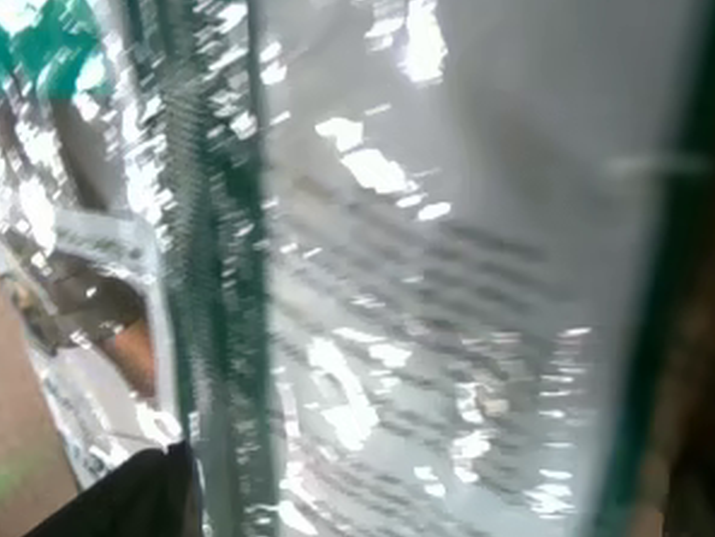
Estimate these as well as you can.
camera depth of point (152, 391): 15.0 cm
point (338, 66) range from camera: 8.6 cm
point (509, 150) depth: 8.0 cm
